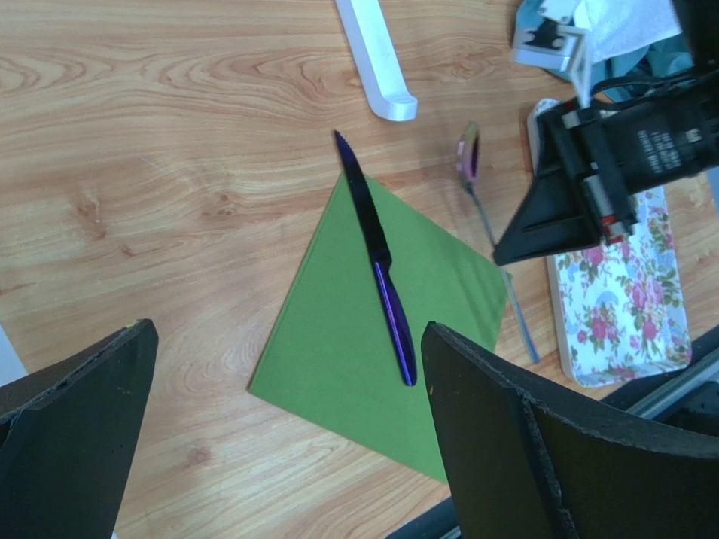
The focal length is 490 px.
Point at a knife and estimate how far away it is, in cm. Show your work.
Position in the image: (379, 254)
Opposite edges: (347, 143), (415, 383)
Size in the image = √((415 - 347)² + (383 - 143)²) = 249 px
Actual size ≈ 20.5 cm
Distance from the camera = focal length · actual size / size in the image = 490 · 20.5 / 249 = 40.3 cm
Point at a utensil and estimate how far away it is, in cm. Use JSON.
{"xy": [469, 144], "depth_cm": 45.8}
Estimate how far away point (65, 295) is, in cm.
29.9
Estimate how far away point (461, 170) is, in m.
0.46
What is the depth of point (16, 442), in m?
0.07
